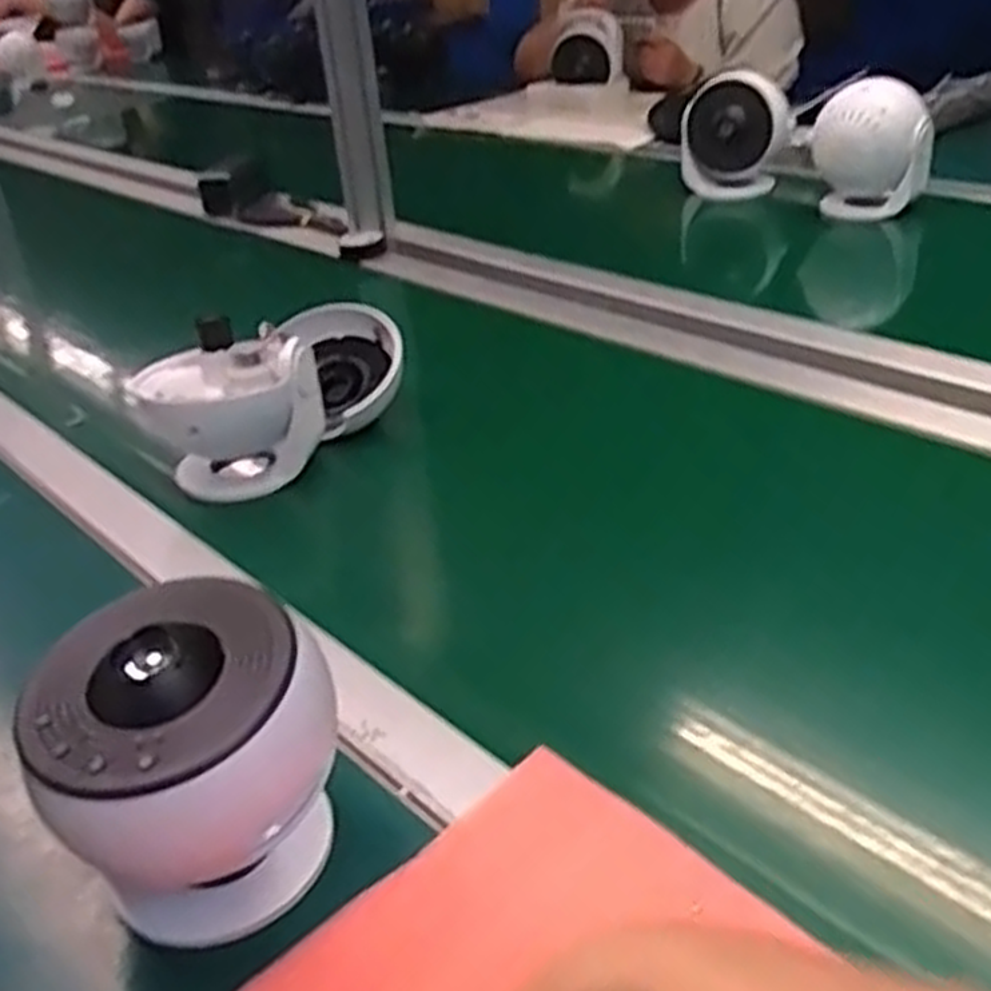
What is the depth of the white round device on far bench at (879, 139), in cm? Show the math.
Edge pixels: (872, 76), (872, 221)
True size ≈ 15.7 cm
Apparent size = 221 - 76 = 145 px
Focal length ≈ 1030 px
Depth = focal length × true size / apparent size = 1030 × 15.7 / 145 = 111.5 cm
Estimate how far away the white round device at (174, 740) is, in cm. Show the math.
Edge pixels: (174, 580), (174, 947)
True size ≈ 14.5 cm
Apparent size = 947 - 580 = 367 px
Depth = focal length × true size / apparent size = 1030 × 14.5 / 367 = 40.7 cm
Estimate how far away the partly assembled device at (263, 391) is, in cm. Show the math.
Edge pixels: (177, 486), (397, 324)
True size ≈ 19.7 cm
Apparent size = √((397 - 177)² + (486 - 324)²) = 273 px
Depth = focal length × true size / apparent size = 1030 × 19.7 / 273 = 74.3 cm
